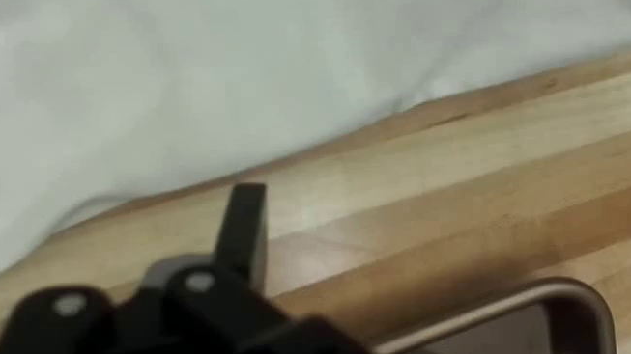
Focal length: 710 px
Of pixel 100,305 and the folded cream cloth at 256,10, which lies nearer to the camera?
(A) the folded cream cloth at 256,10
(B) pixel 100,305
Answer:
B
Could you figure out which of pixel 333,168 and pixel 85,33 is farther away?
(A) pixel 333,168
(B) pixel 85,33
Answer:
A
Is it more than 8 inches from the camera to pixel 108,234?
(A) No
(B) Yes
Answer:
B
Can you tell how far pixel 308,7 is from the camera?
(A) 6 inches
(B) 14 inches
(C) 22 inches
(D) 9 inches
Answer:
D
